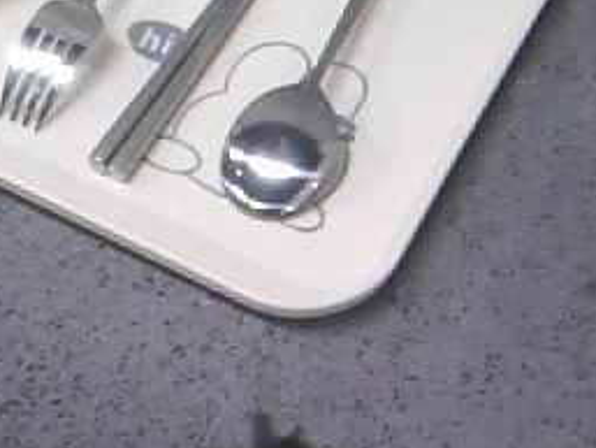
(1) How far away does pixel (x=430, y=121) sit from the point where this was shot? Tell me briefly.
Solution: Measured from the camera, pixel (x=430, y=121) is 38.8 cm away.
(2) What depth does the camera see pixel (x=585, y=161) at? Tell me briefly.
Solution: The camera sees pixel (x=585, y=161) at a depth of 38.3 cm.
(3) Looking at this photo, what's the depth of pixel (x=286, y=33)? Tell me briefly.
Solution: Looking through the camera, pixel (x=286, y=33) is about 40.8 cm away.
